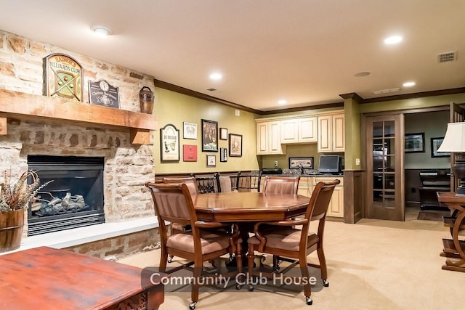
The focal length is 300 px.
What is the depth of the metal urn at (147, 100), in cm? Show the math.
Endpoints: (146, 86), (146, 113)
Real size ≈ 35.2 cm
Size in the image = 113 - 86 = 27 px
Distance from the camera = focal length · real size / size in the image = 300 · 35.2 / 27 = 391.1 cm
